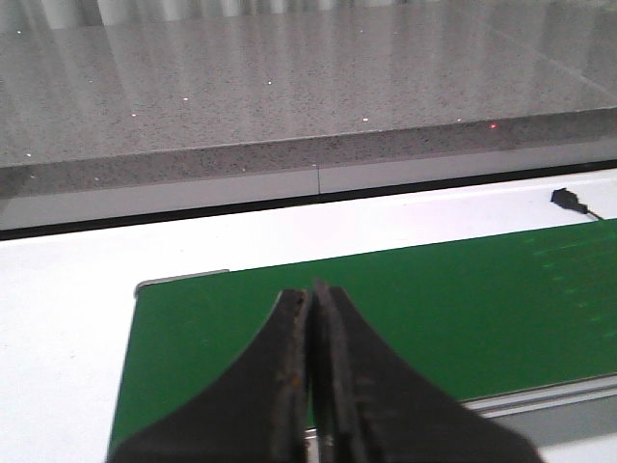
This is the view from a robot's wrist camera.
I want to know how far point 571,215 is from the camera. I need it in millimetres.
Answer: Approximately 555 mm.
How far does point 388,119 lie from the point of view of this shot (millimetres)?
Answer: Approximately 579 mm.
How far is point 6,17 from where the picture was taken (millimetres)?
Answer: Approximately 1005 mm.
